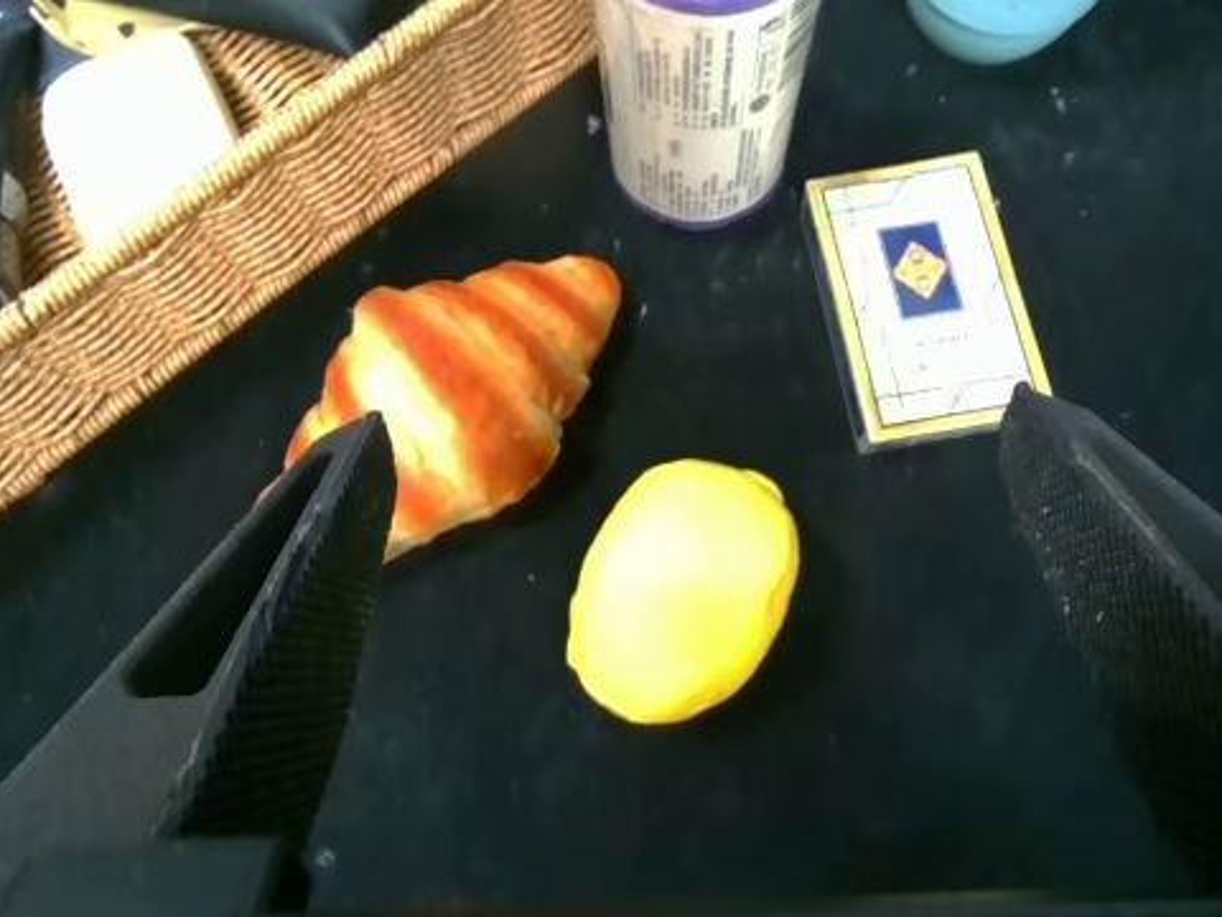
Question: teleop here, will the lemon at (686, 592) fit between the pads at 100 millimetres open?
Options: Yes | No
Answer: Yes

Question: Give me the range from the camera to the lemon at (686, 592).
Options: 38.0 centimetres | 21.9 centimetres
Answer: 21.9 centimetres

